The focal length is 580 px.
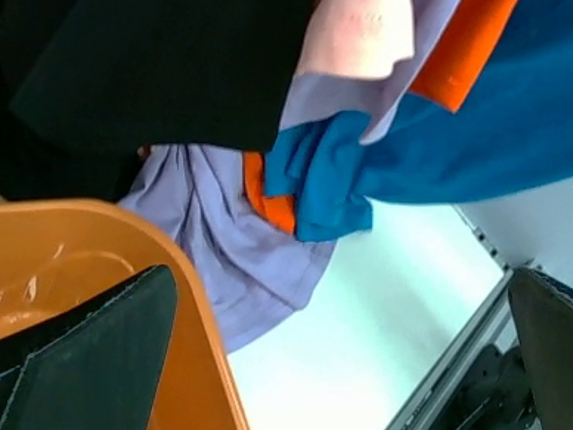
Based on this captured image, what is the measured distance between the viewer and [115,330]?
11.6 centimetres

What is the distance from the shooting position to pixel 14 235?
0.361 metres

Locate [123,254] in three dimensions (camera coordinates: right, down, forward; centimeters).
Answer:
(-10.5, 2.6, 39.1)

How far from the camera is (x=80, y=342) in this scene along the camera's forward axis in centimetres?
10.1

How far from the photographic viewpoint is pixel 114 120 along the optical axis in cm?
31.1

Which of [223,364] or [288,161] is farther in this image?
[288,161]

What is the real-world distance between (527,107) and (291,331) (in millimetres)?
314

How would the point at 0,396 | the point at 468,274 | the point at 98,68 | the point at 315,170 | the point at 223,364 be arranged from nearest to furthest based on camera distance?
the point at 0,396
the point at 98,68
the point at 223,364
the point at 315,170
the point at 468,274

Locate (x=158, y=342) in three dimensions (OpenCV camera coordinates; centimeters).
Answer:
(-3.0, 3.0, 14.0)

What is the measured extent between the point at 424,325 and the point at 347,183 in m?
0.209

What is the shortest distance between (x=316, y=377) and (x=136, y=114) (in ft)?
1.180

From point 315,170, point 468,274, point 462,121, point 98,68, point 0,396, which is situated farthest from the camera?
point 468,274

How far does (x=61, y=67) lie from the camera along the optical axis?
29.9cm

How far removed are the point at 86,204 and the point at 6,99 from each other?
16.0 centimetres

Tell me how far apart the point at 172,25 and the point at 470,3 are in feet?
0.593

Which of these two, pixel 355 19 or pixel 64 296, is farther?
pixel 64 296

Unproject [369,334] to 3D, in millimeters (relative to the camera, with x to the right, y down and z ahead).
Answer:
(94, 133, 635)

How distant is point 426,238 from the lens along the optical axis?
0.762m

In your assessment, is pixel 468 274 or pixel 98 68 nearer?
pixel 98 68

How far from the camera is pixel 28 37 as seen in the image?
0.374 m

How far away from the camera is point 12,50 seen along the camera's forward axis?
39.3 centimetres

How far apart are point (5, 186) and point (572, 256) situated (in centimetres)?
73.7

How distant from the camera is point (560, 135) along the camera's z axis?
17.17 inches
